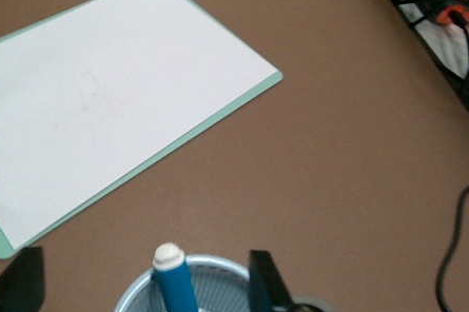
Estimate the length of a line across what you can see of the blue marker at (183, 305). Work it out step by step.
Actual size ≈ 1.4 cm
Endpoints: (166, 310), (196, 302)
Apparent size = sqrt((196 - 166)^2 + (310 - 302)^2) = 31 px
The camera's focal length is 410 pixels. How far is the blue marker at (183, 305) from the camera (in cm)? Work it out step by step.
Distance from the camera = focal length * actual size / apparent size = 410 * 1.4 / 31 = 18.5 cm
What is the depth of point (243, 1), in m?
0.493
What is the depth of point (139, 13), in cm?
46.8
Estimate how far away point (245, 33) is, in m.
0.458
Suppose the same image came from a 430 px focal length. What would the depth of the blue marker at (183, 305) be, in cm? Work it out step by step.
Distance from the camera = focal length * actual size / apparent size = 430 * 1.4 / 31 = 19.4 cm
